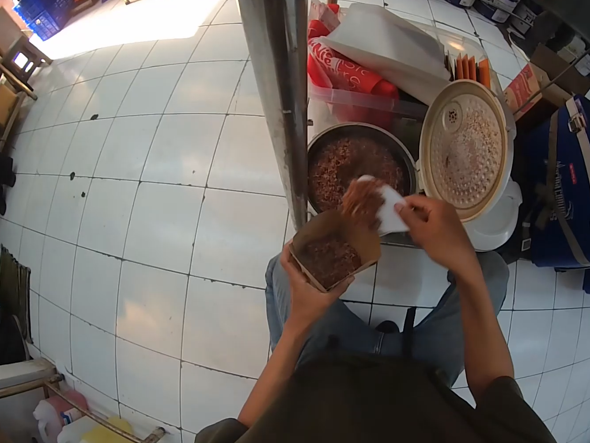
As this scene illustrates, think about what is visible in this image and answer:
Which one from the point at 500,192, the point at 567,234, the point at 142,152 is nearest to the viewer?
the point at 500,192

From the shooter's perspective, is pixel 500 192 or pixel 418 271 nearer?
pixel 500 192

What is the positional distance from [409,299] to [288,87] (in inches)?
32.77

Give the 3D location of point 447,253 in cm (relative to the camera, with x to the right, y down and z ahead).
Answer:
(19.2, 4.0, 30.3)

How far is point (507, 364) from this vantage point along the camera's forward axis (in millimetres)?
259

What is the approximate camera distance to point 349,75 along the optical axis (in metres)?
0.46

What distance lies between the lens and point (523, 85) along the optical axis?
63.0cm

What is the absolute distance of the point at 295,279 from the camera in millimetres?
441

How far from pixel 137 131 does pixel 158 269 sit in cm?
60.3

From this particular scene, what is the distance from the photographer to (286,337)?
442mm

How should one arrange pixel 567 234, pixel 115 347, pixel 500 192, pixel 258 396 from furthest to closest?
pixel 115 347 > pixel 567 234 > pixel 258 396 > pixel 500 192

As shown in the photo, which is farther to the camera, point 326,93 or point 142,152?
point 142,152

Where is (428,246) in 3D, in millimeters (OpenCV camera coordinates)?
(174, 32, 324)

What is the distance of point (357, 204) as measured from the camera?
360 millimetres

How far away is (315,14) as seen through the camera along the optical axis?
0.50m

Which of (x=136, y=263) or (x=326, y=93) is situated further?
(x=136, y=263)

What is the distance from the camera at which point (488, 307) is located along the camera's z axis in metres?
0.28

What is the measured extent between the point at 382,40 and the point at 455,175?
33.9 cm

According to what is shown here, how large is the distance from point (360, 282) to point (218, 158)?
25.33 inches

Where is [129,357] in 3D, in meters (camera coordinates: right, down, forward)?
(-0.642, 0.503, 0.793)

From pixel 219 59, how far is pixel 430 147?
41.05 inches

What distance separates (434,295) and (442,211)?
0.64m

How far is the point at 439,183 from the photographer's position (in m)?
0.47
